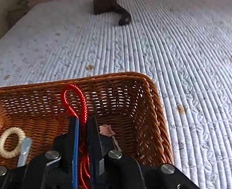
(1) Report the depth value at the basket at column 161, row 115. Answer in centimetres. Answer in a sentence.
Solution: Along the camera's viewing axis, the basket at column 161, row 115 is 18.9 centimetres out.
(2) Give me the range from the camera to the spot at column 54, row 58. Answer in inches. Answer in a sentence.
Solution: In this image, the depth of the spot at column 54, row 58 is roughly 15.9 inches.
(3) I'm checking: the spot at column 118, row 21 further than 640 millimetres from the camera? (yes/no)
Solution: No
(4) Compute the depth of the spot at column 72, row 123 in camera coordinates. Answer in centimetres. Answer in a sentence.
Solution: The depth of the spot at column 72, row 123 is 10.8 centimetres.
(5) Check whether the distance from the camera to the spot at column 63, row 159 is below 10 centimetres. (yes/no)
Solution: Yes
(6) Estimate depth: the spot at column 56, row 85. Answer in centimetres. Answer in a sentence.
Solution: From the viewpoint of this photo, the spot at column 56, row 85 is 24.1 centimetres away.
